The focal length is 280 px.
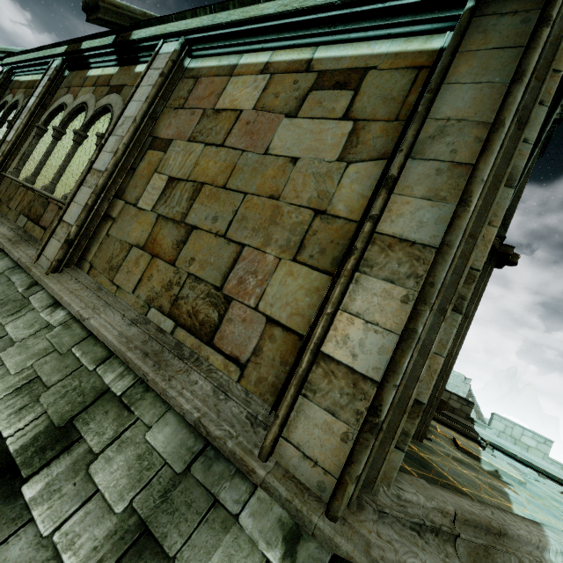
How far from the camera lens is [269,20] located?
3266mm

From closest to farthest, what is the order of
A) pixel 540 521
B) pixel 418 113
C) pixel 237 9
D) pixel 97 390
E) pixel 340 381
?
pixel 340 381
pixel 418 113
pixel 97 390
pixel 237 9
pixel 540 521

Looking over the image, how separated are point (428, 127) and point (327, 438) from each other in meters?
2.27

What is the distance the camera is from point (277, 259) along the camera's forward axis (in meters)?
2.47

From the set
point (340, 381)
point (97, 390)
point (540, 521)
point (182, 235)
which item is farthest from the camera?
point (540, 521)

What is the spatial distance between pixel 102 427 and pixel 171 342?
32.6 inches

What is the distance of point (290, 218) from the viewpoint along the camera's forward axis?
254 cm

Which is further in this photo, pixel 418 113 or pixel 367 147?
pixel 367 147

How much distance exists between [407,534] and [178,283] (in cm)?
264

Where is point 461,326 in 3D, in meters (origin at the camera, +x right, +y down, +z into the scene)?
(3.34, 0.84, 5.22)

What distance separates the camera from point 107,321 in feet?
9.62

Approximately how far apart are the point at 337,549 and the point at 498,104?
2.88 metres

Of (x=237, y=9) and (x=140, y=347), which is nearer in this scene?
(x=140, y=347)

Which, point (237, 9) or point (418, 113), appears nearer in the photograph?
point (418, 113)

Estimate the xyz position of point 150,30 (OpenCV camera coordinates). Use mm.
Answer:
(-2079, -3997, 4480)

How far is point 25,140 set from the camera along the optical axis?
20.2 feet

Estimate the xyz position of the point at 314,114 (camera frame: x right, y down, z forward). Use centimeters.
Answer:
(33, -165, 279)

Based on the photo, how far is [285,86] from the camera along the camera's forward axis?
3.10m

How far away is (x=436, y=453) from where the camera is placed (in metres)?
4.78

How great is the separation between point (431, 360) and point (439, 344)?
11 centimetres

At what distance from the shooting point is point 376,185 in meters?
2.26

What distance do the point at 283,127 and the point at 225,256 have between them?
149 centimetres

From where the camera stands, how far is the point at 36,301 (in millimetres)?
3277
